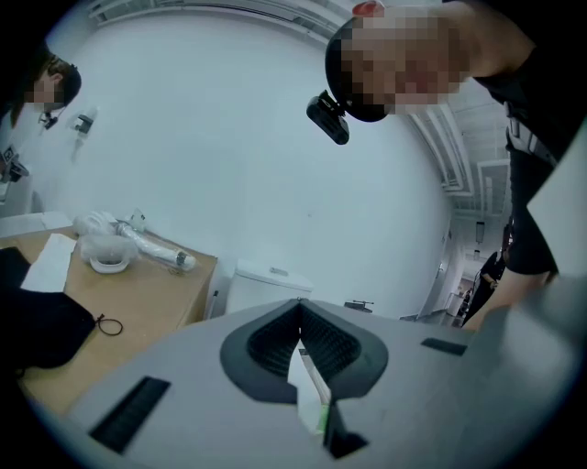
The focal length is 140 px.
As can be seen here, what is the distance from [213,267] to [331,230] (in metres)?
0.69

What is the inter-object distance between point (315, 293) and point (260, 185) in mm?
752

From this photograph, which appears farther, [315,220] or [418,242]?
[418,242]

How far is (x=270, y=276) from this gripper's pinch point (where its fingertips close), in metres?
0.47

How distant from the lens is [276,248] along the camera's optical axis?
2.468ft

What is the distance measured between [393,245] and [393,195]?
0.46m

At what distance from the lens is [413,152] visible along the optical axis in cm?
118.9

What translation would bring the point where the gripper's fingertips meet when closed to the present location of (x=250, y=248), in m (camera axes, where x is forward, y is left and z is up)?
(0.594, 0.241, -0.029)

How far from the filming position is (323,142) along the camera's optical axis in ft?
2.57

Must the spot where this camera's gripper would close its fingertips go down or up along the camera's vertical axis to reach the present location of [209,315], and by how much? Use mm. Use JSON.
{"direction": "down", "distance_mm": 403}

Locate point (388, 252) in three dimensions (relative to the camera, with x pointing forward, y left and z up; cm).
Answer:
(111.5, -85.1, -17.6)

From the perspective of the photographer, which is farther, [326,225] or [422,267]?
[422,267]

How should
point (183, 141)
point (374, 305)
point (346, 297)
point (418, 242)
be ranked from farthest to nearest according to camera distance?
point (418, 242), point (374, 305), point (346, 297), point (183, 141)

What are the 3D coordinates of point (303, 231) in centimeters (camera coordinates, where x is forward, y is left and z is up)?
(79.5, -4.7, 1.1)

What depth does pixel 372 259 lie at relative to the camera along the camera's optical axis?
103.8 centimetres

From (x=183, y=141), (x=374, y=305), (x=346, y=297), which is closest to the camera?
(x=183, y=141)

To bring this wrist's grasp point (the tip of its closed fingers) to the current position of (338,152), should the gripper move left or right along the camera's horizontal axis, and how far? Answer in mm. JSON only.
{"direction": "right", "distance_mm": 286}

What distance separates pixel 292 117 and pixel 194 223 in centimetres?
81.8

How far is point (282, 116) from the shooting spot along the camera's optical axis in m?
0.68

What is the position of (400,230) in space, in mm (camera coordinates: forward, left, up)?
(1160, -1028, 27)

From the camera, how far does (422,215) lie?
4.426 feet

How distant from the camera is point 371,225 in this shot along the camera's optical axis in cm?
98.9

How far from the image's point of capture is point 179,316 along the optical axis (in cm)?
23.2

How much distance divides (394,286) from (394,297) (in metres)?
0.17

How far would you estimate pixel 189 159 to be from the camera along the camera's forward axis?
1.796ft

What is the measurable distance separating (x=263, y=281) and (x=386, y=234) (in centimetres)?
108.9

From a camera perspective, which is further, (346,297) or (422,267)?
(422,267)
